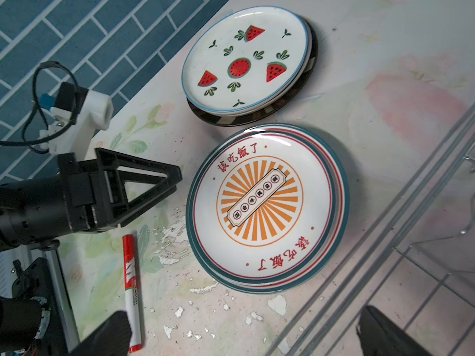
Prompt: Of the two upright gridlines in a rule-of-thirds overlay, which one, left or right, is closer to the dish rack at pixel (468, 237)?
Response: right

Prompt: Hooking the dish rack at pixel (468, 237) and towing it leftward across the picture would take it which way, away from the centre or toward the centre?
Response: toward the centre

